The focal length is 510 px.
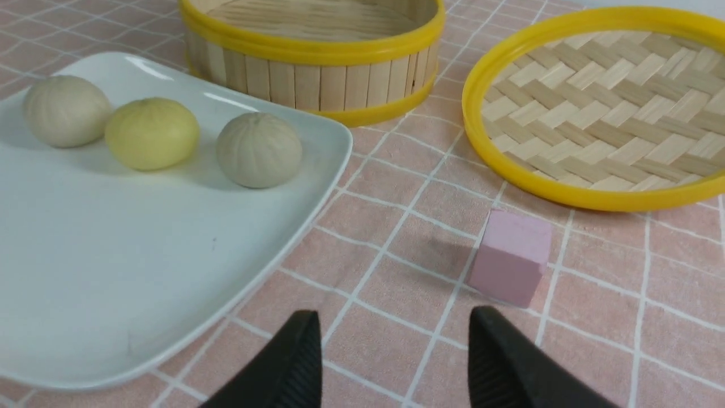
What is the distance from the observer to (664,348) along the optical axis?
0.270 meters

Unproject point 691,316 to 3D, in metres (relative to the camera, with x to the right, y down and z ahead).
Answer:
(0.177, 0.057, 0.288)

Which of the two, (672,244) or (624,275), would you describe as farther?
(672,244)

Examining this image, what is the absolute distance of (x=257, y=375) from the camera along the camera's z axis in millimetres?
86

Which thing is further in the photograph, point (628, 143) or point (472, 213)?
point (628, 143)

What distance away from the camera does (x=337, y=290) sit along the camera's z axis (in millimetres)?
280

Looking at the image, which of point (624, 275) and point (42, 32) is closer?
point (624, 275)

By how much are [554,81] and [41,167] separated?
0.390m

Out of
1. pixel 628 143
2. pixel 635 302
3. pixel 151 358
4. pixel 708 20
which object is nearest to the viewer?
pixel 151 358

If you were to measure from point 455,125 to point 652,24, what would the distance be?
0.191 meters

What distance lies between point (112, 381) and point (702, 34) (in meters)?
0.469

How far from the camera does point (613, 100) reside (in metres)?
0.414

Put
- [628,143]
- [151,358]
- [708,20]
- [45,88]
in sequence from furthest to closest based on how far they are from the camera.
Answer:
[708,20] → [628,143] → [45,88] → [151,358]

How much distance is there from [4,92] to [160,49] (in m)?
0.131

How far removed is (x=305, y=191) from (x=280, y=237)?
43 mm

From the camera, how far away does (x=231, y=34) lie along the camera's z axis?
0.367m

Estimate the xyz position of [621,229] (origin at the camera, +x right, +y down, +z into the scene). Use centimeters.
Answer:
(16.3, 1.0, 33.9)

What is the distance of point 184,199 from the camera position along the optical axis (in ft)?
1.041

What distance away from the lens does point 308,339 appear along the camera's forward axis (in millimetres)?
101

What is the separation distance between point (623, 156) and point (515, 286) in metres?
0.161

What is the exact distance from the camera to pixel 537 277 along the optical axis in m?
0.267

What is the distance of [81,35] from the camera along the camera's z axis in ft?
1.577

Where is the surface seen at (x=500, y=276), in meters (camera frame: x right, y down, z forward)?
(0.068, 0.034, 0.276)
